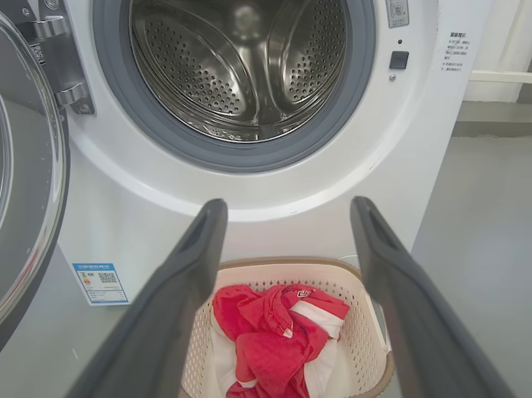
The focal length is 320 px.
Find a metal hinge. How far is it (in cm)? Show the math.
Position in the image: (49, 36)
Edges: (38, 2), (67, 105)
Size in the image = √((67 − 38)² + (105 − 2)²) = 107 px
Actual size ≈ 11.6 cm
Depth = focal length × actual size / size in the image = 320 × 11.6 / 107 = 34.7 cm
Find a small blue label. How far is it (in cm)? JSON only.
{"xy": [99, 278], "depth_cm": 56.3}
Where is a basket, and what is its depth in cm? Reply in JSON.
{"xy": [362, 374], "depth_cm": 49.8}
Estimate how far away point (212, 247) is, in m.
0.087
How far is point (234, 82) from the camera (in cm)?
77.9
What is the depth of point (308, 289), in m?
0.507
